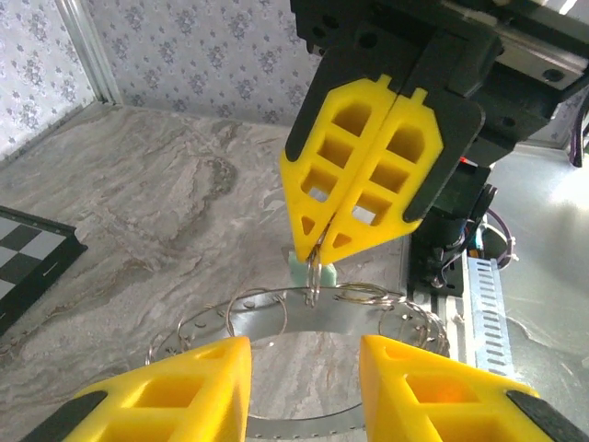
distance from camera to the spot at (539, 389):
14.8 inches
the spot at (36, 295) depth:
17.7 inches
nearest to cam (the spot at (57, 294)|the spot at (366, 241)):
The spot at (366, 241)
farther from camera (the spot at (145, 143) vs the spot at (421, 74)):
The spot at (145, 143)
camera depth of the spot at (369, 145):
4.5 inches
Euclidean distance the spot at (145, 143) to the spot at (539, 389):
28.4 inches
distance between the spot at (421, 74) and the spot at (36, 295):
20.4 inches
